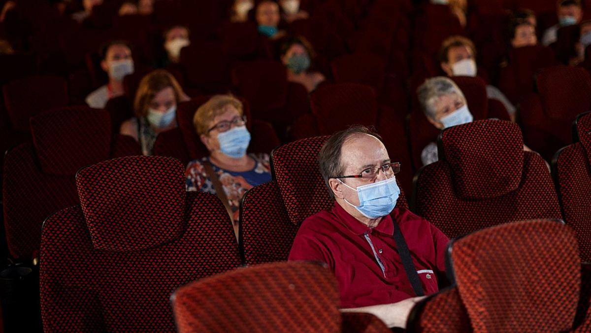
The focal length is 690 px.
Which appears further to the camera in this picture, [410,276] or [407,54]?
[407,54]

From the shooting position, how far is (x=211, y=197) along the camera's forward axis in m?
2.10

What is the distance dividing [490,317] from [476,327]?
41 mm

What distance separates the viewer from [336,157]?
6.80 ft

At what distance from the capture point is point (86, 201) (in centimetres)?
191

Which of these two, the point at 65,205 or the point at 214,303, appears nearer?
the point at 214,303

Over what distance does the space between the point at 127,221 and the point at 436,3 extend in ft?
21.0

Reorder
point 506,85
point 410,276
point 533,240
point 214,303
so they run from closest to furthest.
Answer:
point 214,303
point 533,240
point 410,276
point 506,85

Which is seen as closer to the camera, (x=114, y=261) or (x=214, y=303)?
(x=214, y=303)

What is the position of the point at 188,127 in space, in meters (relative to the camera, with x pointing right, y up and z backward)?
(-0.48, 0.18, -3.08)

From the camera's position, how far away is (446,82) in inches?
131

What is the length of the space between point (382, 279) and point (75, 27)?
15.8 ft

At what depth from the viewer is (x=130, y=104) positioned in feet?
13.5

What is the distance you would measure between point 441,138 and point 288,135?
3.64 ft

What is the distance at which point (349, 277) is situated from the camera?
1.93 meters

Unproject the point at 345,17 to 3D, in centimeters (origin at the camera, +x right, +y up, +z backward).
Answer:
(54, 161, -738)

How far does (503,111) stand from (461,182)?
139 centimetres

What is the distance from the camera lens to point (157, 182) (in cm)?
201

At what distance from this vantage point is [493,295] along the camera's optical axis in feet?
5.01

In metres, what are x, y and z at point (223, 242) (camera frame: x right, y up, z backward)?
(-0.22, -0.23, -2.06)

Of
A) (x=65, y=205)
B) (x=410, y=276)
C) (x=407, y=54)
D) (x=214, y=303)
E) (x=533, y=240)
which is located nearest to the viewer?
(x=214, y=303)

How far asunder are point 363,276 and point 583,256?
111cm

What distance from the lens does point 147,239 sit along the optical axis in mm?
1959
